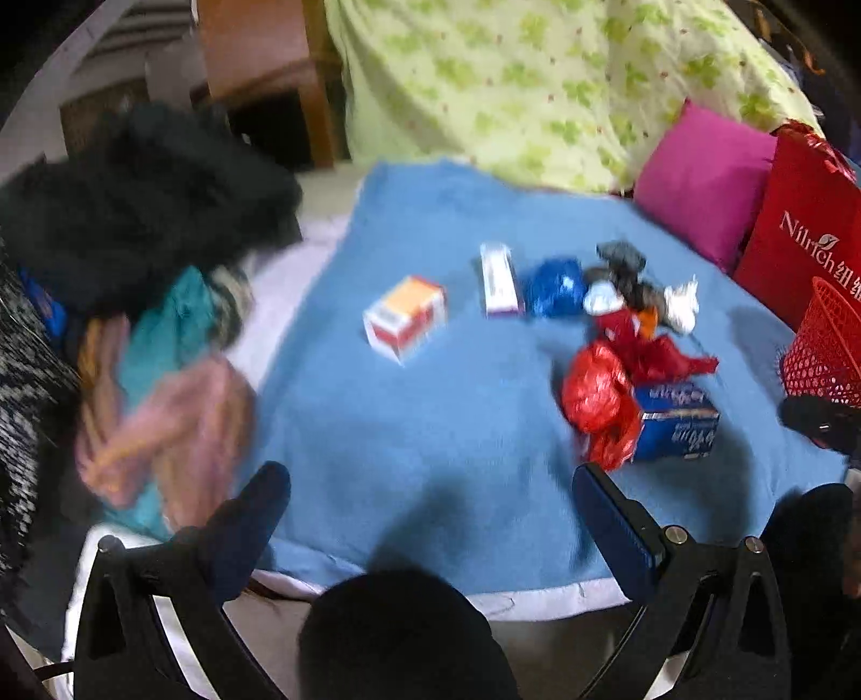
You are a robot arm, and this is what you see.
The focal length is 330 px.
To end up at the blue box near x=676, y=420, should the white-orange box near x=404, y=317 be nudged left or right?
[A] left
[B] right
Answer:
B
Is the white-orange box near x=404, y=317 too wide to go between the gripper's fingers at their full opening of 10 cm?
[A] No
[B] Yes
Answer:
A
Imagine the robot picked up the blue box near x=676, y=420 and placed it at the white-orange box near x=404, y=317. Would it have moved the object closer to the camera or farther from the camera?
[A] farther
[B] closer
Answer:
A
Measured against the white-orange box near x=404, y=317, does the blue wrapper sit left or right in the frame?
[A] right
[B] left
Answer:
A
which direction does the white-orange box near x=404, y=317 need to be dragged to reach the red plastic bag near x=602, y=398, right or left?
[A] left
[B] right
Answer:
B
